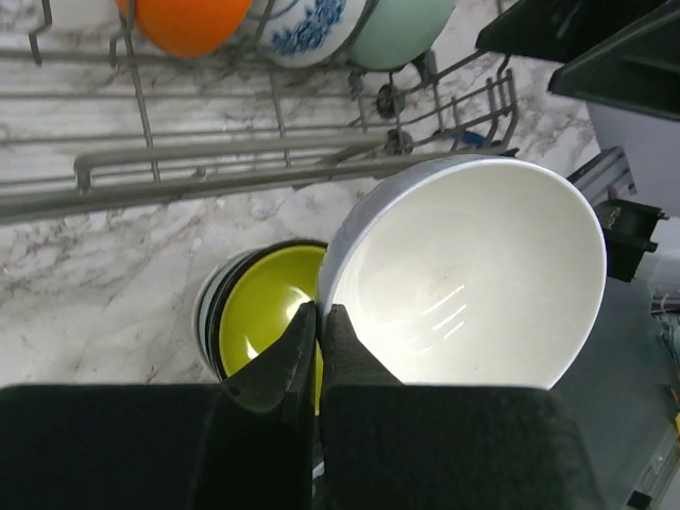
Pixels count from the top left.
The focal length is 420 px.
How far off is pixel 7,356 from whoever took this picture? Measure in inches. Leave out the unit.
11

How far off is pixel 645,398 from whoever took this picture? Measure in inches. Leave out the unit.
29

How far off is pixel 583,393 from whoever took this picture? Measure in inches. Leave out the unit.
25

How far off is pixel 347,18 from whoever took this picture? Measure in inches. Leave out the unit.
12

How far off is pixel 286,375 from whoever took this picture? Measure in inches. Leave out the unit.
3

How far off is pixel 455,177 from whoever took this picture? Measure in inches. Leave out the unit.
6

